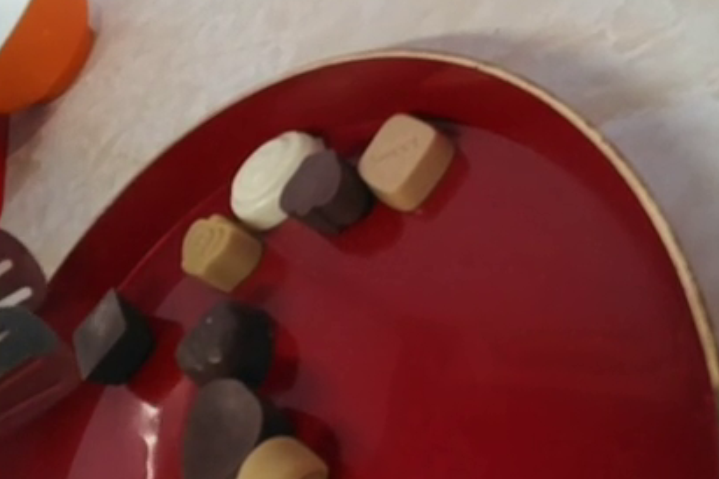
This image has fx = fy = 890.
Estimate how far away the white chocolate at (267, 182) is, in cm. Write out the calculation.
True span ≈ 3.5 cm
Opposite edges: (246, 223), (294, 132)
Span in the image = √((294 - 246)² + (223 - 132)²) = 103 px
Depth = focal length × true span / span in the image = 890 × 3.5 / 103 = 30.2 cm
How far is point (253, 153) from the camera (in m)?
0.303
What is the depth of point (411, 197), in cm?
26.1
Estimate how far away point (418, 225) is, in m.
0.260
